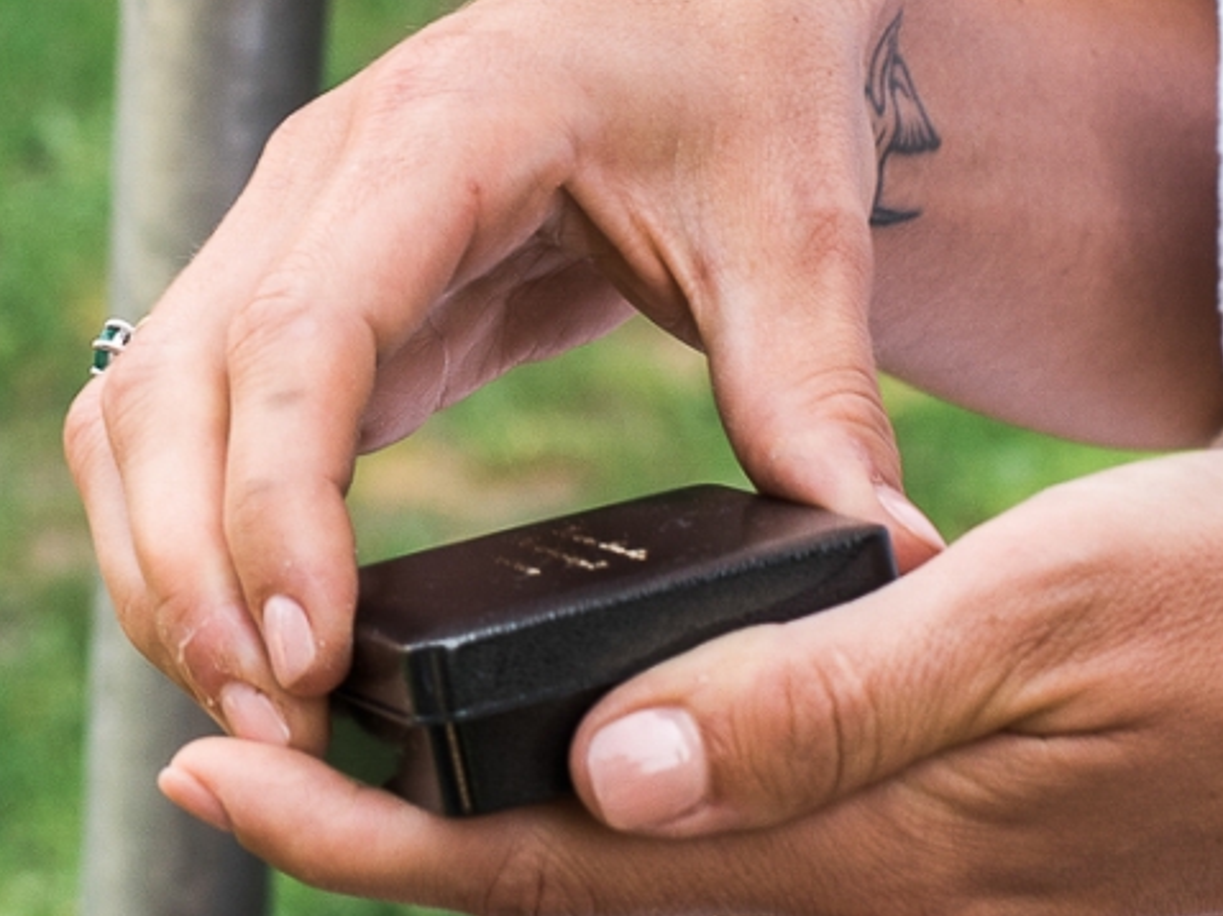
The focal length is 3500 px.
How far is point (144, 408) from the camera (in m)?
0.470
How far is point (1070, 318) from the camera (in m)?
0.616
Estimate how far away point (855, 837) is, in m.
0.453
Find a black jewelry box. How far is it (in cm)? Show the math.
Location: (569, 630)
Edges: (333, 727), (881, 528)
Apparent size = sqrt((881 - 333)^2 + (727 - 528)^2) = 583 px
Actual size ≈ 7.6 cm
Distance = focal length * actual size / apparent size = 3500 * 7.6 / 583 = 45.6 cm
